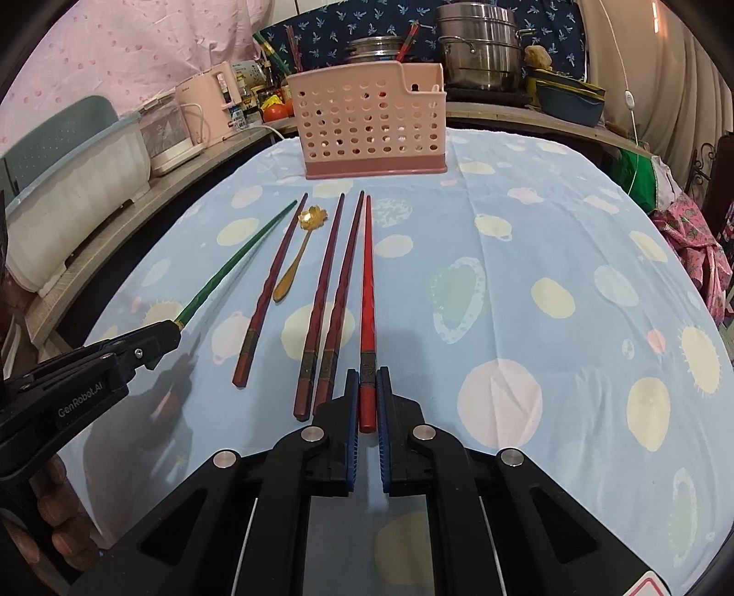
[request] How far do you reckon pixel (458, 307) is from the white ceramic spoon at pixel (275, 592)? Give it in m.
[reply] Not visible.
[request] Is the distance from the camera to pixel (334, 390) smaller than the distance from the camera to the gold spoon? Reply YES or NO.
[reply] YES.
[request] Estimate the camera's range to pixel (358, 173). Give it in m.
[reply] 0.33 m.
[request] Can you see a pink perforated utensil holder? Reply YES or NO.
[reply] YES.
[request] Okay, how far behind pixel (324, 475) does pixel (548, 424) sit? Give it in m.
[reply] 0.05 m.
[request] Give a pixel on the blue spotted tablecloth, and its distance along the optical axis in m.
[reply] (528, 257), 0.19 m
